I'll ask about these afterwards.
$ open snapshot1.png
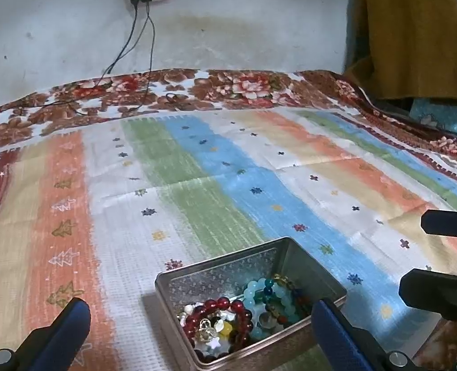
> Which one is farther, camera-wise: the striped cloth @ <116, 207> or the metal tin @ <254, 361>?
the striped cloth
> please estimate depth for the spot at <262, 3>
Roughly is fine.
approx. 116 cm
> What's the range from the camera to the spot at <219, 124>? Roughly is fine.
approx. 78 cm
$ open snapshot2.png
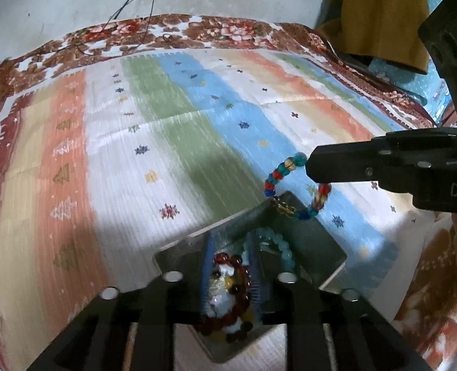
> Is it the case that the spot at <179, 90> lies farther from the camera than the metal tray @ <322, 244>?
yes
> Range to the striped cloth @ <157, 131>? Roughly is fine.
approx. 33 cm
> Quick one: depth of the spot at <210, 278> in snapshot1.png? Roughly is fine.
approx. 24 cm
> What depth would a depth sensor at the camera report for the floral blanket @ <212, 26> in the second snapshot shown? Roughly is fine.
approx. 79 cm
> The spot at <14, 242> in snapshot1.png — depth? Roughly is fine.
approx. 30 cm
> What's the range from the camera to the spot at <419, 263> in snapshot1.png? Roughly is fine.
approx. 34 cm
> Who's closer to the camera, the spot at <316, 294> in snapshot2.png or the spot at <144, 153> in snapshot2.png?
the spot at <316, 294> in snapshot2.png
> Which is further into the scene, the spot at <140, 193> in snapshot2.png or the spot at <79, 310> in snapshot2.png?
the spot at <140, 193> in snapshot2.png
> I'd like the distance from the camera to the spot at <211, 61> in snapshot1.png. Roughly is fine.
approx. 122 cm
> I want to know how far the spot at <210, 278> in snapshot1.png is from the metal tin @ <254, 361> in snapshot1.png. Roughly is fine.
approx. 9 cm
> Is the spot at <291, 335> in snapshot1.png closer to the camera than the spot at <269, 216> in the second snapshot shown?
yes
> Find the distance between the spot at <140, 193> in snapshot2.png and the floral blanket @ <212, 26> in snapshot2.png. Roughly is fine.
approx. 95 cm
